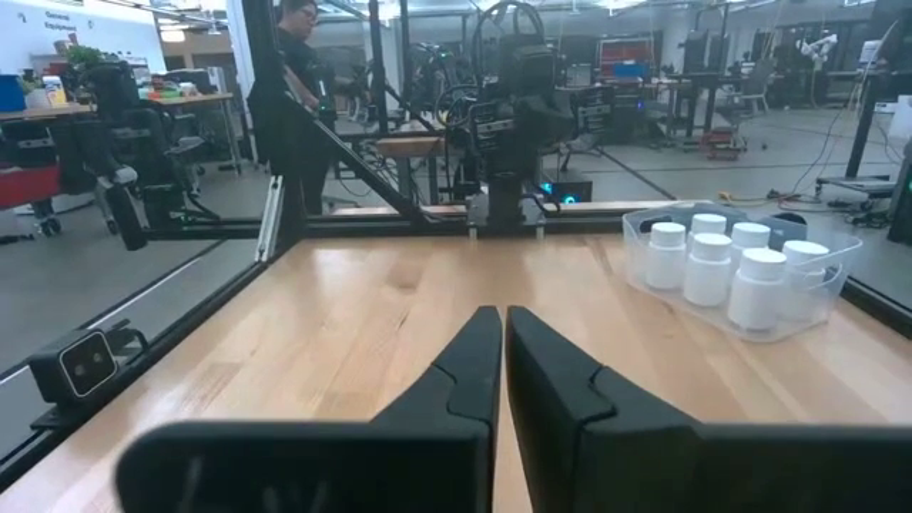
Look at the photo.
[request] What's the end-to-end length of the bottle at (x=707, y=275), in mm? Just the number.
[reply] 77
